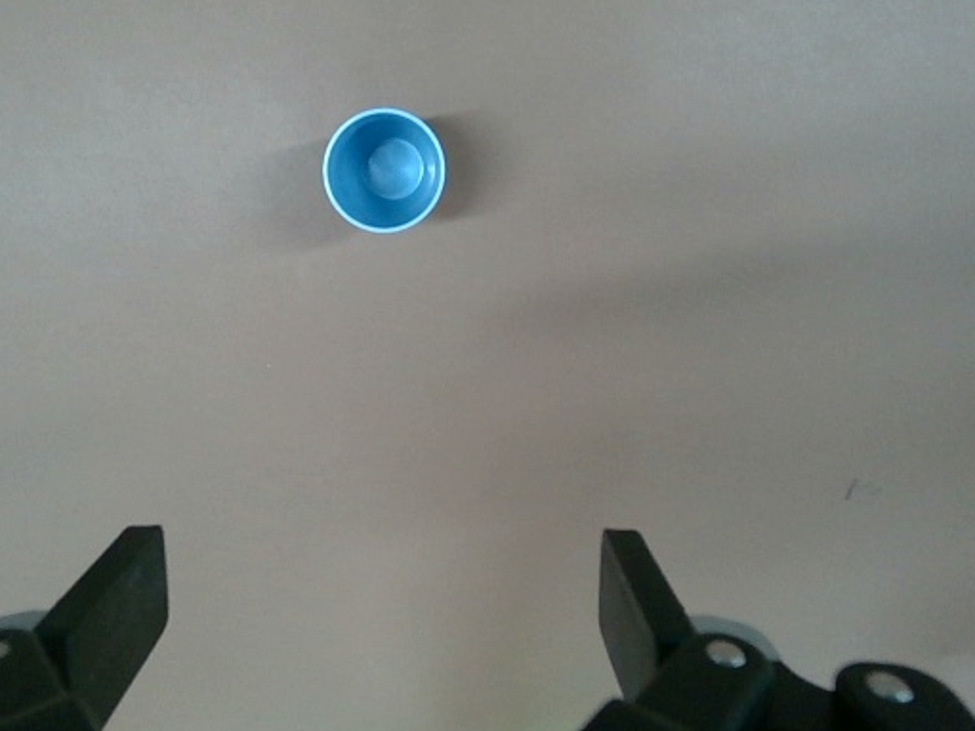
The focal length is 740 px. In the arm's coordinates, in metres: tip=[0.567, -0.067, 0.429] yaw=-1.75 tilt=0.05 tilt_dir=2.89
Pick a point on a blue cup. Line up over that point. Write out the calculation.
Blue cup: pixel (384, 170)
Going straight down, the gripper lands at: (419, 297)
Gap right in the image ≈ -0.024 m
Gap up in the image ≈ 0.099 m
Image right, in the arm's axes = (cos(yaw), sin(yaw)) = (cos(-1.75), sin(-1.75)) = (-0.178, -0.984)
Image up, in the arm's axes = (-sin(yaw), cos(yaw)) = (0.984, -0.178)
Move = gap right × image right + gap up × image up = -0.024 × (-0.178, -0.984) + 0.099 × (0.984, -0.178) = (0.102, 0.006) m
Target = tip + move = (0.567, -0.067) + (0.102, 0.006) = (0.669, -0.061) m
Distance to move = √(0.102² + 0.006²) = 0.102 m
Lined up before the move (within 0.02 m)? 0.102 ≥ 0.02, so no
